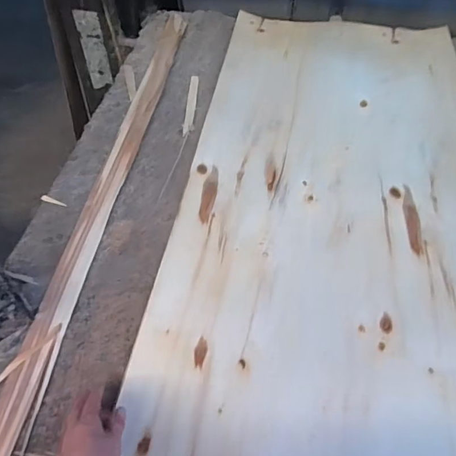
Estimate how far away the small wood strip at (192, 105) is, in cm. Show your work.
Endpoints: (195, 75), (186, 134)
True size ≈ 14.8 cm
Size in the image = √((195 − 186)² + (134 − 75)²) = 60 px
Focal length ≈ 410 px
Depth = focal length × true size ÷ size in the image = 410 × 14.8 ÷ 60 = 101.1 cm
